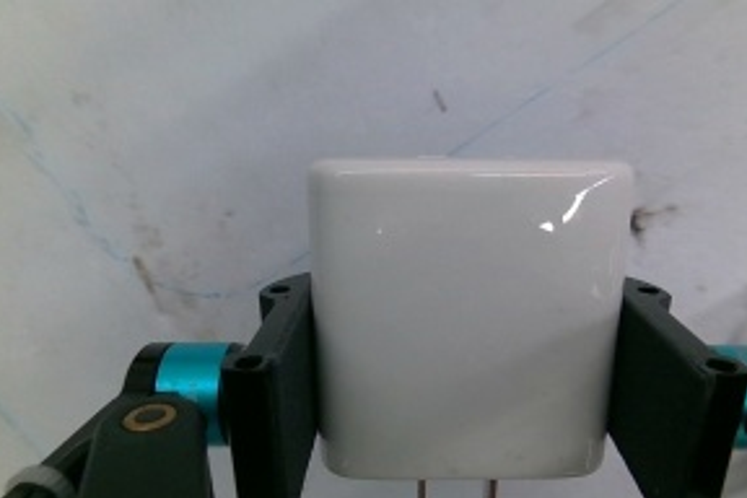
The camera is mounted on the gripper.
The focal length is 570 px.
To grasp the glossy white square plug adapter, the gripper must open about 4.9 centimetres.
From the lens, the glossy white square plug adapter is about 8.6 centimetres away.
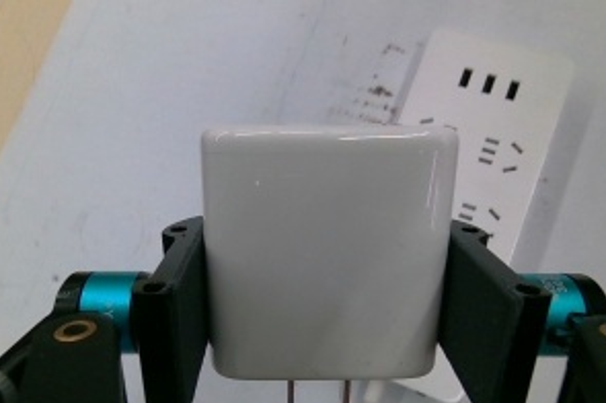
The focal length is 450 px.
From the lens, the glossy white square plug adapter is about 8.5 centimetres away.
